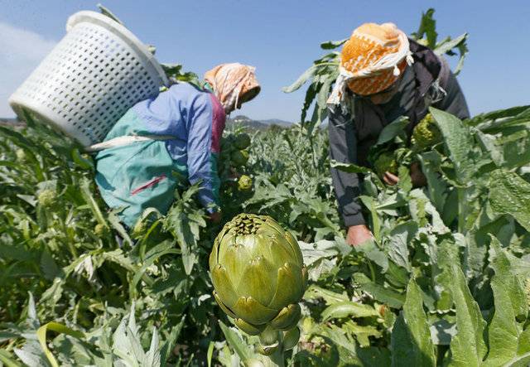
Give the range difference of the worker in dark jacket at pixel (381, 101) relative to the surface at (508, 314). Use a full sentence. Behind the surface at (508, 314), at a greater camera distance, sits the worker in dark jacket at pixel (381, 101), by 72 cm.
Would you say the white plastic basket lies more than 300 cm from where the camera is? no
Find the distance between the worker in dark jacket at pixel (381, 101) and the worker in blue jacket at pixel (171, 144). Use a full sentence. Between the worker in dark jacket at pixel (381, 101) and the worker in blue jacket at pixel (171, 144), the distance is 85 cm.
distance camera the worker in blue jacket at pixel (171, 144)
Use a full sentence. The worker in blue jacket at pixel (171, 144) appears at a camera distance of 153 cm.
What's the range from the camera to the surface at (170, 182)? Use a full sentence. Measured from the camera, the surface at (170, 182) is 155 cm away.
Measure the straight-line distance from the surface at (59, 272) to the white plastic basket at pixel (90, 79). Use a full sentence. The vector from the surface at (59, 272) to the white plastic basket at pixel (90, 79) has a length of 74 cm.
How far is it from the surface at (169, 300) over to the surface at (508, 314)? Reply in plain English. Straight-line distance, the surface at (169, 300) to the surface at (508, 314): 108 cm.
